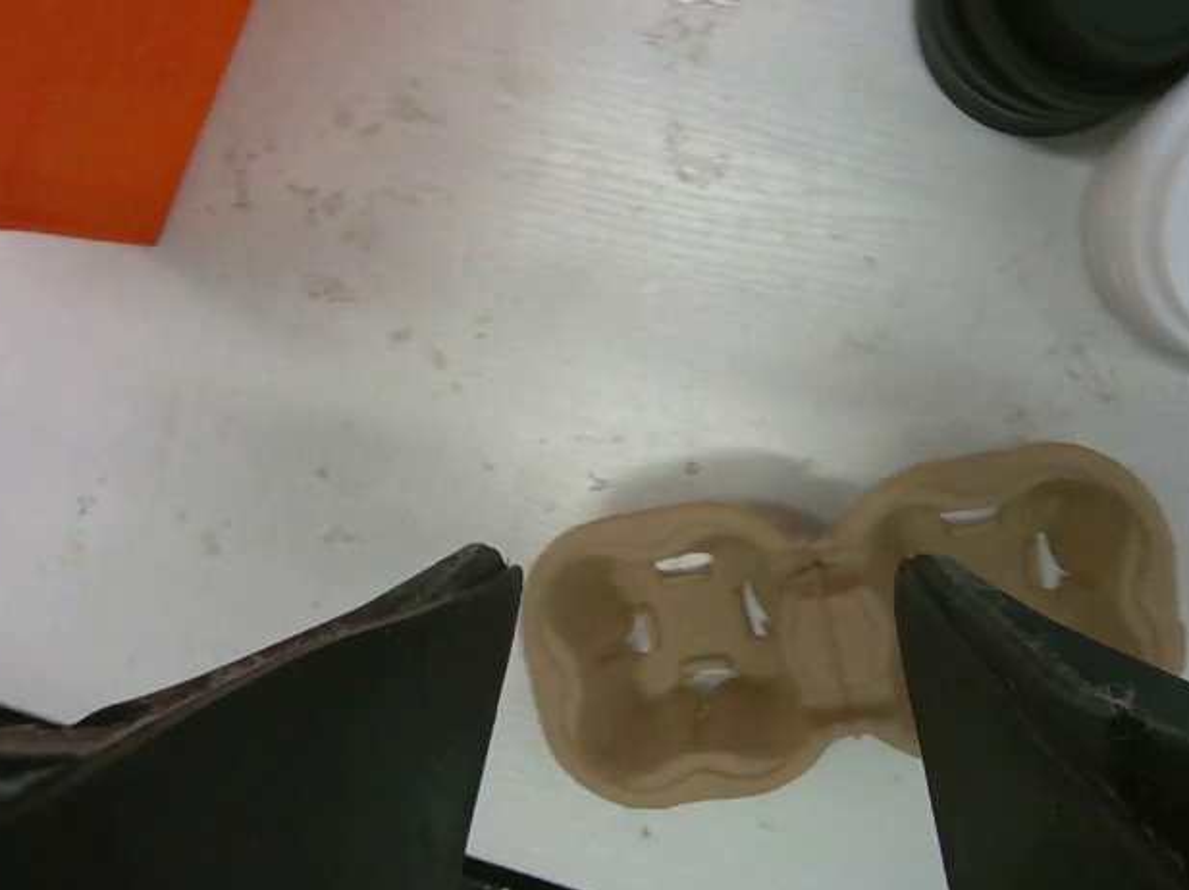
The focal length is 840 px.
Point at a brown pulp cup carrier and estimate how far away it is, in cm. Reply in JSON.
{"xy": [710, 621], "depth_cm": 32.6}
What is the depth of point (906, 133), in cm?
28.4
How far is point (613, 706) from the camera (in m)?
0.31
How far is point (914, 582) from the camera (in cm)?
14.3
